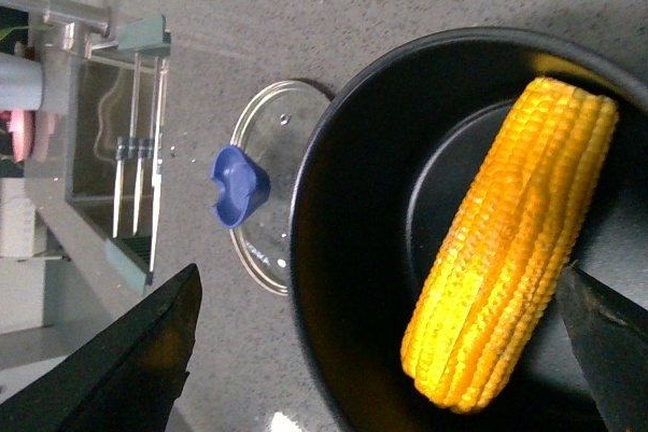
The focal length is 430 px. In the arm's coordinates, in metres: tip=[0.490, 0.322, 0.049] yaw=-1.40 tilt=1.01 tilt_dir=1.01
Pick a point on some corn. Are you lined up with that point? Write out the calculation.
Corn: at (506, 239)
Where the gripper would land if it went straight down: (552, 252)
Gap right in the image ≈ -0.015 m
Gap up in the image ≈ 0.005 m
Image right, in the arm's axes = (cos(yaw), sin(yaw)) = (cos(-1.40), sin(-1.40)) = (0.170, -0.985)
Image up, in the arm's axes = (-sin(yaw), cos(yaw)) = (0.985, 0.170)
Move = gap right × image right + gap up × image up = -0.015 × (0.170, -0.985) + 0.005 × (0.985, 0.170) = (0.002, 0.016) m
Target = tip + move = (0.490, 0.322) + (0.002, 0.016) = (0.492, 0.338) m
Length of the move = √(0.002² + 0.016²) = 0.016 m
Lined up (within 0.02 m)? 0.016 < 0.02, so yes
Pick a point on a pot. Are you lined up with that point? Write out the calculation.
Pot: at (334, 239)
Where the gripper would land if it went straight down: (552, 252)
Gap right in the image ≈ -0.105 m
Gap up in the image ≈ 0.000 m
Image right, in the arm's axes = (cos(yaw), sin(yaw)) = (cos(-1.40), sin(-1.40)) = (0.170, -0.985)
Image up, in the arm's axes = (-sin(yaw), cos(yaw)) = (0.985, 0.170)
Move = gap right × image right + gap up × image up = -0.105 × (0.170, -0.985) + 0.000 × (0.985, 0.170) = (-0.018, 0.103) m
Target = tip + move = (0.490, 0.322) + (-0.018, 0.103) = (0.472, 0.425) m
Length of the move = √((-0.018)² + 0.103²) = 0.105 m
Lined up (within 0.02 m)? 0.105 ≥ 0.02, so no
